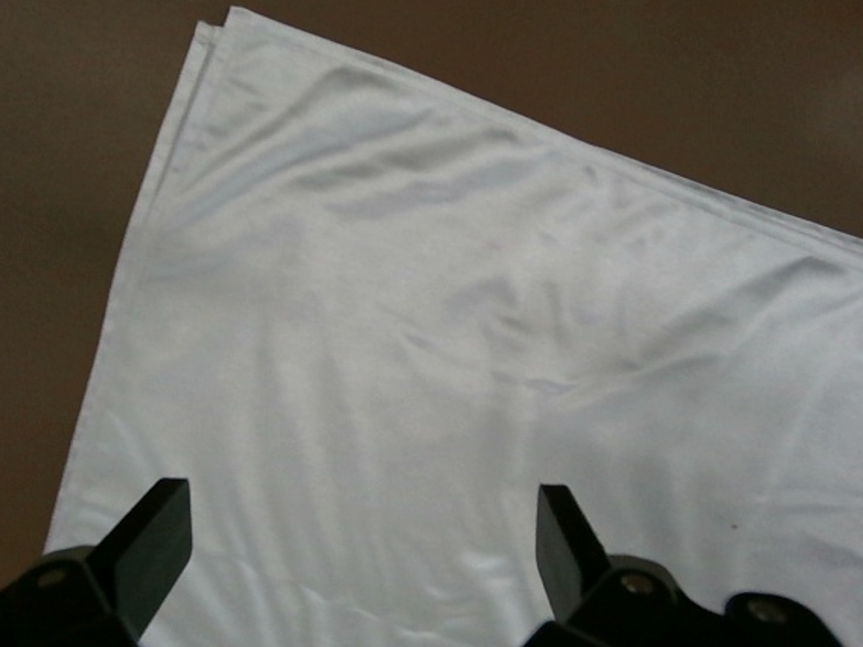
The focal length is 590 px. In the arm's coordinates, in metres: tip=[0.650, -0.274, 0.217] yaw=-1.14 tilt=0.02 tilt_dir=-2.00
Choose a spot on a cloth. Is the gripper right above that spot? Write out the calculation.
Cloth: pixel (402, 305)
Where the gripper would land: (382, 349)
Error right in the picture ≈ 0.014 m
Error up in the picture ≈ 0.029 m
Picture right, in the arm's axes = (cos(yaw), sin(yaw)) = (cos(-1.14), sin(-1.14)) = (0.418, -0.909)
Picture up, in the arm's axes = (-sin(yaw), cos(yaw)) = (0.909, 0.418)
Move = error right × picture right + error up × picture up = 0.014 × (0.418, -0.909) + 0.029 × (0.909, 0.418) = (0.032, -0.001) m
Goal = tip + move = (0.650, -0.274) + (0.032, -0.001) = (0.682, -0.275) m
Length of the move = √(0.032² + (-0.001)²) = 0.032 m
Lined up (within 0.02 m)? 0.032 ≥ 0.02, so no
